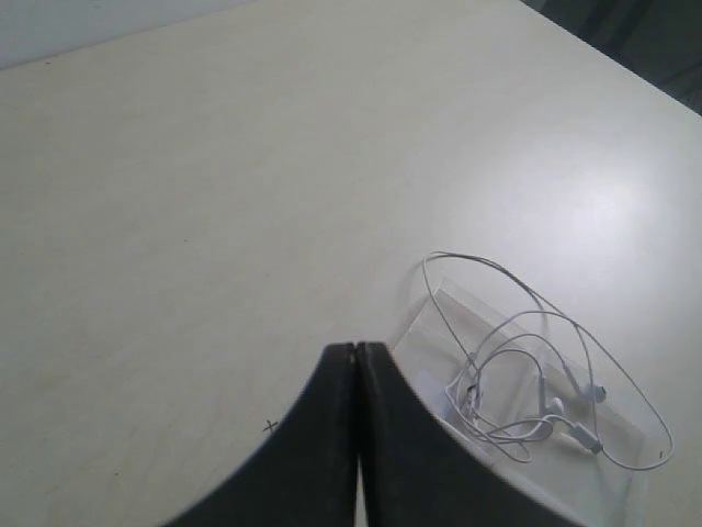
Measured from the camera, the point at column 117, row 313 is 14.4 inches away.
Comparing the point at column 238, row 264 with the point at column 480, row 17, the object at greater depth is the point at column 480, row 17.
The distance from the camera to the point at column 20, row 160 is 16.7 inches.
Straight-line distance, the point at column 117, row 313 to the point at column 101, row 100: 8.8 inches.
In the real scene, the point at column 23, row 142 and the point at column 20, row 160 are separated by 0.8 inches, point to point.
